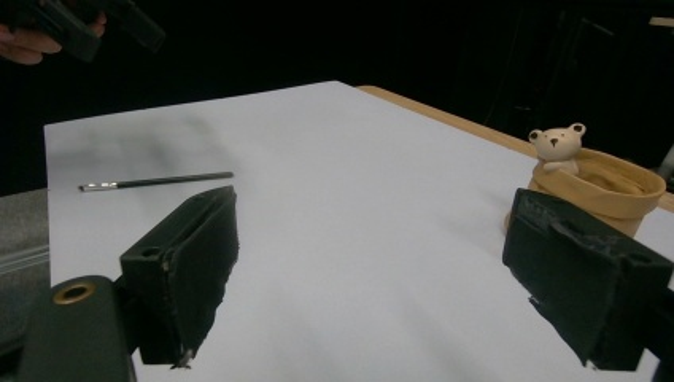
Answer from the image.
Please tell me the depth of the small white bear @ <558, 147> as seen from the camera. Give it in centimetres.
Approximately 24.3 cm.
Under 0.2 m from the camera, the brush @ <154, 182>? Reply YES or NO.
NO.
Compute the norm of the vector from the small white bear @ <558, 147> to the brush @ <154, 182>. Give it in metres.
Approximately 0.366 m.
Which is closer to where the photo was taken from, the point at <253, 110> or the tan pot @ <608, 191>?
The tan pot @ <608, 191>.
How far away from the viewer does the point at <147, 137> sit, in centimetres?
Approximately 45.6 cm.
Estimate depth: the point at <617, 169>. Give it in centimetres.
Approximately 26.8 cm.
